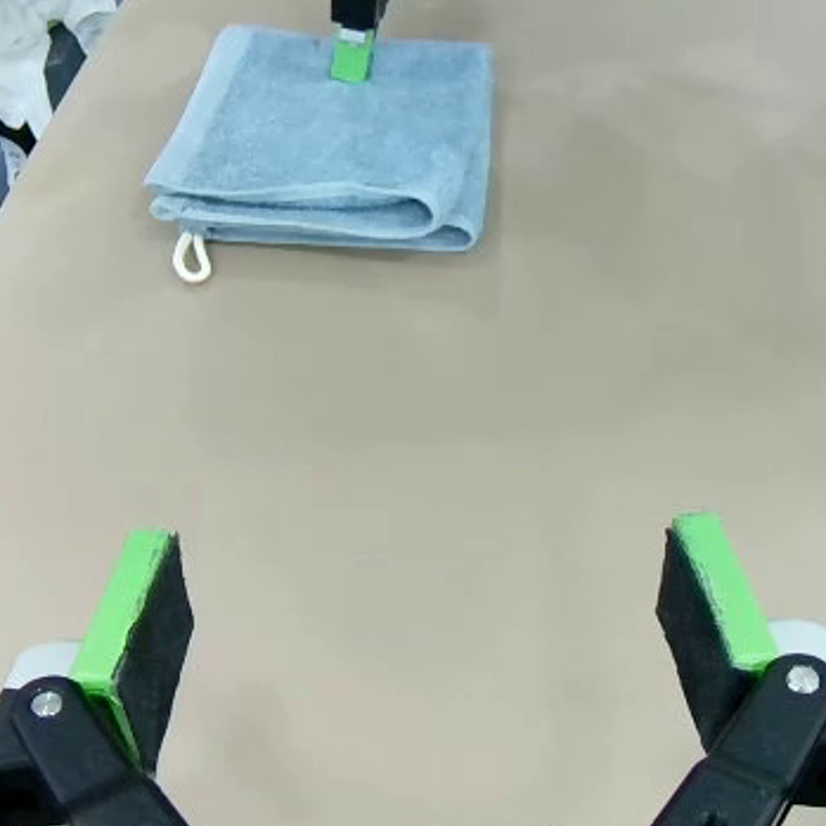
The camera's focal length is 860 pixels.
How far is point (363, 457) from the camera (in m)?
0.396
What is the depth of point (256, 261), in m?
0.463
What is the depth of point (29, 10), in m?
1.288
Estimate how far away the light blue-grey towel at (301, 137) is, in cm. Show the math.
Physical size ≈ 19.1 cm
Edge pixels: (176, 130), (488, 148)
Size in pixels = √((488 − 176)² + (148 − 130)²) = 313 px
Distance from the camera = focal length × physical size ÷ size in pixels = 860 × 19.1 ÷ 313 = 52.5 cm
